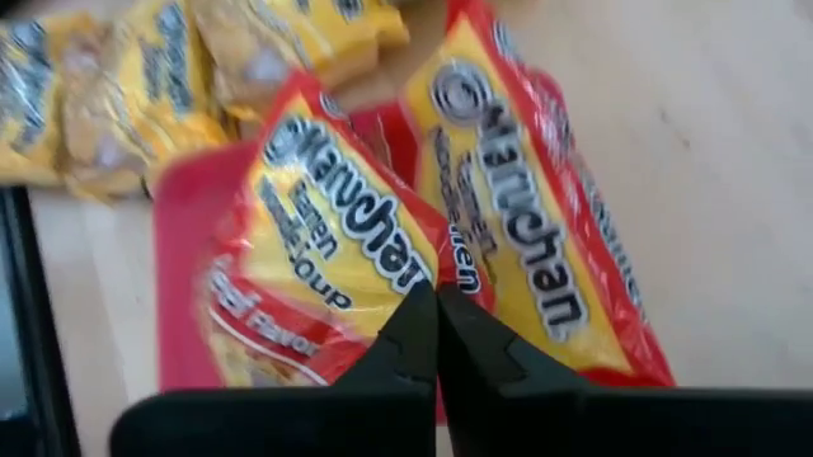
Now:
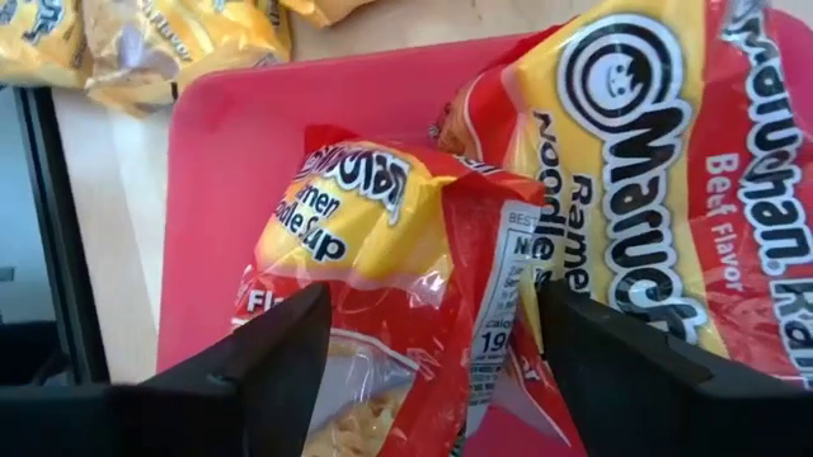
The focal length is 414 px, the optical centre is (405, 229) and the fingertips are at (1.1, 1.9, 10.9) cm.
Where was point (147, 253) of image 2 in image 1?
[120, 323]
